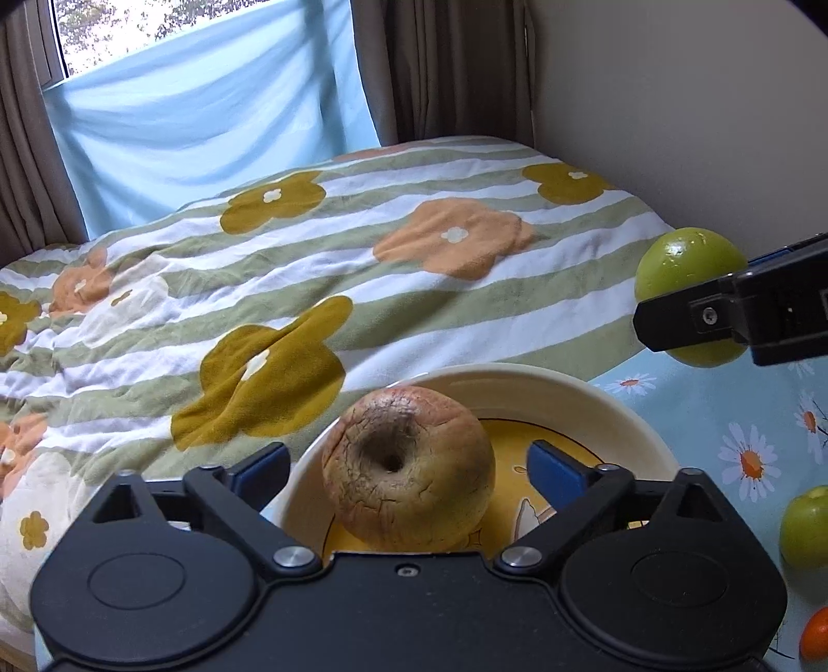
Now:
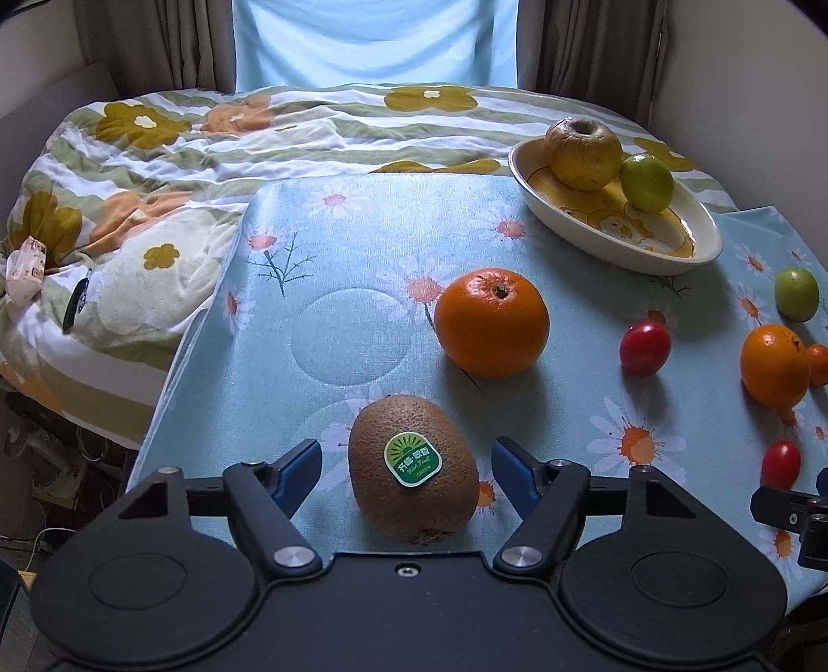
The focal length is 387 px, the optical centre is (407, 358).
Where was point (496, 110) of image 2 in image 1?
[349, 194]
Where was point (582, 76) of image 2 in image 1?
[448, 103]
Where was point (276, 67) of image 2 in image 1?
[119, 198]
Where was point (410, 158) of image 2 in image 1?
[247, 319]
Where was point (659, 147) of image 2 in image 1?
[556, 171]
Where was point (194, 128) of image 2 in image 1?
[43, 310]
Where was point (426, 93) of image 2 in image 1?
[265, 197]
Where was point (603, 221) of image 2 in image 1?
hidden
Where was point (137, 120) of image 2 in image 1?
out of view
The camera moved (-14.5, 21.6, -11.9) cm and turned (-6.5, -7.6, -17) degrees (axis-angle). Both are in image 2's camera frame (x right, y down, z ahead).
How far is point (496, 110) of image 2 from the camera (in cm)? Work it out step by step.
In image 1: (349, 194)
Lens distortion: too large to triangulate
Depth: about 86.7 cm
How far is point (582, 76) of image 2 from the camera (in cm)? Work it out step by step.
In image 1: (448, 103)
Lens distortion: too large to triangulate
Depth: about 106.9 cm
